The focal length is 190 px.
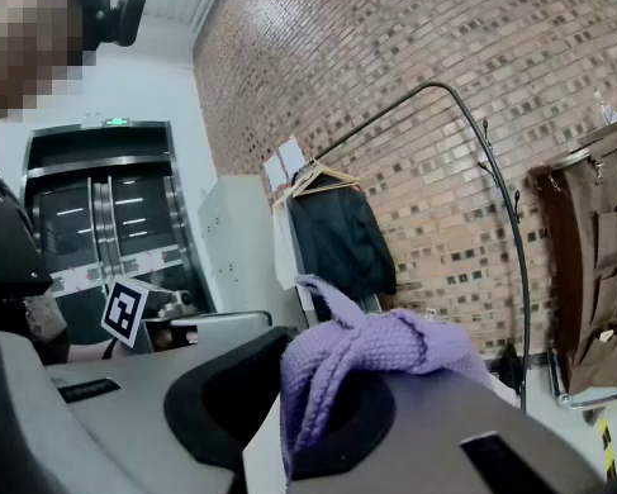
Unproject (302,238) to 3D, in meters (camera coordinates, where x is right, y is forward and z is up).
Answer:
(-0.032, 0.968, 0.041)

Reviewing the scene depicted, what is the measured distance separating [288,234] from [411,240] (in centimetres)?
70.4

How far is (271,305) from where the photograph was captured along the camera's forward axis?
1630 millimetres

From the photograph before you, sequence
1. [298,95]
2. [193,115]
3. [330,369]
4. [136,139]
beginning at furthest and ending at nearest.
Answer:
[193,115] > [136,139] > [298,95] > [330,369]

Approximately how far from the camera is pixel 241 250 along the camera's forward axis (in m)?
1.530

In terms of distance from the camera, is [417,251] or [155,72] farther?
[155,72]

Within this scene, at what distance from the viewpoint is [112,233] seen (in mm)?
1544

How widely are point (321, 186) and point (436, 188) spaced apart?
62.2 centimetres

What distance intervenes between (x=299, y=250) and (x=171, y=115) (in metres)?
3.037

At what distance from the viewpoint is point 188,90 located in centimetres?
229.0

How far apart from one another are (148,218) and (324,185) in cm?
223.4

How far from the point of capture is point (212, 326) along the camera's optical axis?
178 mm

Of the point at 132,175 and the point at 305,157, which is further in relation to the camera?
the point at 132,175

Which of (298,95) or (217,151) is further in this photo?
(217,151)

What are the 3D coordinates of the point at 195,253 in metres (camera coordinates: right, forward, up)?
(-1.371, 2.111, -0.106)

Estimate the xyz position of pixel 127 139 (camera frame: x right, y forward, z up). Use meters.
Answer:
(-2.437, 1.692, 1.415)

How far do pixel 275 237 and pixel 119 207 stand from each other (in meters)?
2.193

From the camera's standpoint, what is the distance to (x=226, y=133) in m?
2.043

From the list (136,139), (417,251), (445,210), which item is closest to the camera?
(445,210)

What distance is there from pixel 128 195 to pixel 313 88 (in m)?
2.443

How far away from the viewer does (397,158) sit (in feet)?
3.172

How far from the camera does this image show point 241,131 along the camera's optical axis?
5.977 ft

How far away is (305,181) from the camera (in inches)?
39.68
